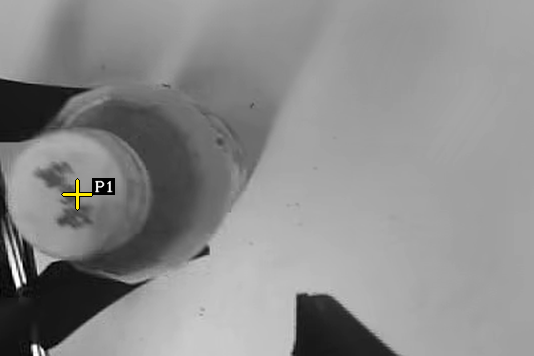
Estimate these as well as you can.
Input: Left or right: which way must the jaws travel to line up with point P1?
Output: left
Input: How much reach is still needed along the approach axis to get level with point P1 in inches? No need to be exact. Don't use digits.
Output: one inch
